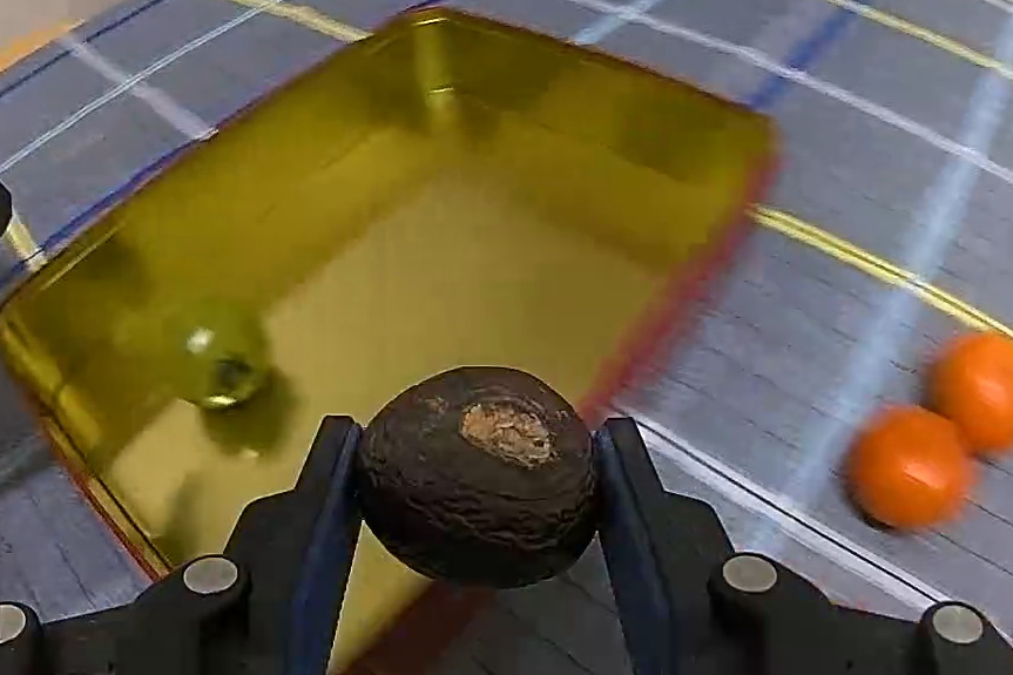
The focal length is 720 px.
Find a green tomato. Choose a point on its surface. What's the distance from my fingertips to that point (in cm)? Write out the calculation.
Where the fingertips would meet: at (478, 451), depth: about 12.9 cm
Green tomato: at (217, 342), depth: about 21.6 cm
Ahead = object depth - fingertip depth = 21.6 - 12.9 = 8.7 cm
Right of the fingertips: about -8.1 cm
Down from the fingertips: about -0.8 cm
Straight-line distance = sqrt(ahead^2 + right^2 + down^2) = sqrt(8.7^2 + (-8.1)^2 + (-0.8)^2) = 11.9 cm
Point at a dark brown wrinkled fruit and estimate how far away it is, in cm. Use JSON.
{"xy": [478, 479], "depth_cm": 10.3}
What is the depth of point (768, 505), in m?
0.192
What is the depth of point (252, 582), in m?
0.076
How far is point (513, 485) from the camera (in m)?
0.102
